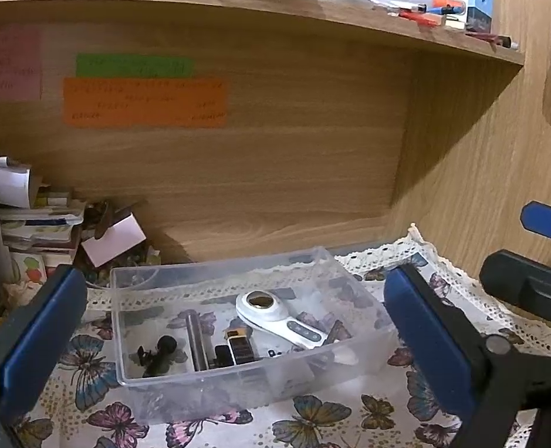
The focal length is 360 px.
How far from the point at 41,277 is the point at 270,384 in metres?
0.259

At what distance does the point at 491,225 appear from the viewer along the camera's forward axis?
1.455 feet

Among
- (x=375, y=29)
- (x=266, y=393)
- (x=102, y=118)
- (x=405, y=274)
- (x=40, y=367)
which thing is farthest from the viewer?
(x=102, y=118)

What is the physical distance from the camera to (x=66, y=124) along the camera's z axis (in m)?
0.372

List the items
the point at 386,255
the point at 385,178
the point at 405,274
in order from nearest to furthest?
the point at 405,274 → the point at 386,255 → the point at 385,178

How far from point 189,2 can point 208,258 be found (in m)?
0.402

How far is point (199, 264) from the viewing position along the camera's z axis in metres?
0.398

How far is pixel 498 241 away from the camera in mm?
435

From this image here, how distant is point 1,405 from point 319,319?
1.363 ft

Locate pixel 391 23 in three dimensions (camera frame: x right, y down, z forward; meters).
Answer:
(0.100, -0.158, 0.251)

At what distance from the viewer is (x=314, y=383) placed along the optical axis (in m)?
0.326

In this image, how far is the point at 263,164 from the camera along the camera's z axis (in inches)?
20.01

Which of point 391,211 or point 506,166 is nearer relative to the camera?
point 506,166

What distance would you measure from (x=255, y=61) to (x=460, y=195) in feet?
1.160

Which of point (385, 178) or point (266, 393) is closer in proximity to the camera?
point (266, 393)

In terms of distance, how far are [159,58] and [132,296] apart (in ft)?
0.936

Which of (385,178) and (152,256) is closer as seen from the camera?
(152,256)

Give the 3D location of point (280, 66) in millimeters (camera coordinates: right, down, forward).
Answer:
(10, -209, 451)

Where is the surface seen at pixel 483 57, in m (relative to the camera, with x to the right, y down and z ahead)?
(0.248, -0.178, 0.334)

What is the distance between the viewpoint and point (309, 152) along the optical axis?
1.743 ft

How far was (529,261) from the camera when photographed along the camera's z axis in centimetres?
11.4

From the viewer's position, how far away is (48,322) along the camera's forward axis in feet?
0.257

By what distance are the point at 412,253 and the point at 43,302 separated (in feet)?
1.879
